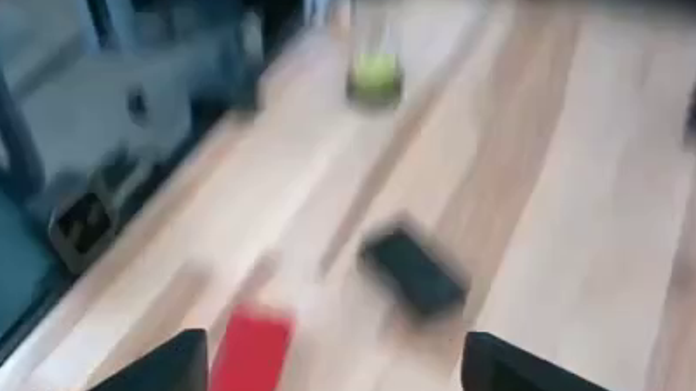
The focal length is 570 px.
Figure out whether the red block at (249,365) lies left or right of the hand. left
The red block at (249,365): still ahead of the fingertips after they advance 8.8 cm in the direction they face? yes
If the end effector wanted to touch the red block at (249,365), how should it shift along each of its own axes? 3.0 cm to the left; 10.2 cm down; 16.6 cm forward
